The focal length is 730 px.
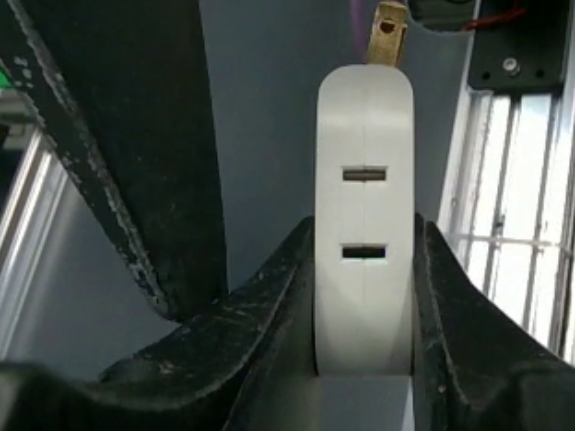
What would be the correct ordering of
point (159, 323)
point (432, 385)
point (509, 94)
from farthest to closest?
point (159, 323) → point (509, 94) → point (432, 385)

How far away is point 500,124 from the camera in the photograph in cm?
49.5

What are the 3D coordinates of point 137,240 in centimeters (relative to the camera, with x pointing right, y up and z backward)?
(-2.0, -0.3, -10.2)

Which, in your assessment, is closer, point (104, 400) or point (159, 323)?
point (104, 400)

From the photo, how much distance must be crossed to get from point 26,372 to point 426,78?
53.1cm

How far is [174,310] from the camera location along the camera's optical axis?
0.346 feet

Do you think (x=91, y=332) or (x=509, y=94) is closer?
(x=509, y=94)

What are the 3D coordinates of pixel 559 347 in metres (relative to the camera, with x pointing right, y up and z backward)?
(0.165, -0.080, -0.431)

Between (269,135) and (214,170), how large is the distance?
49.6 centimetres

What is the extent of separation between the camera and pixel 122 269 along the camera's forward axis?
0.672 m

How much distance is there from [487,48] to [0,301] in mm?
525

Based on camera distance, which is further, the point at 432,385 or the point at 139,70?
the point at 139,70

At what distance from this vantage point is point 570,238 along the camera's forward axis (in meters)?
0.445

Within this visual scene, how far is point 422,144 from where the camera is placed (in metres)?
0.528

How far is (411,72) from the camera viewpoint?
552mm

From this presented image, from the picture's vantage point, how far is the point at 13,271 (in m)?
0.759

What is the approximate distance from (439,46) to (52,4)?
48.4 cm

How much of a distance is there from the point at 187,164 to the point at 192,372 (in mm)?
46

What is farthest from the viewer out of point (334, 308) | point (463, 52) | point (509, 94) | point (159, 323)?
point (159, 323)

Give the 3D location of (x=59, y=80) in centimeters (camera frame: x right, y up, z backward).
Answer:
(-2.8, 1.7, -9.4)

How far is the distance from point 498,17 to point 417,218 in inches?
16.79

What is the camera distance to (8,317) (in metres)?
0.739

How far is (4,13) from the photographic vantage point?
92 millimetres
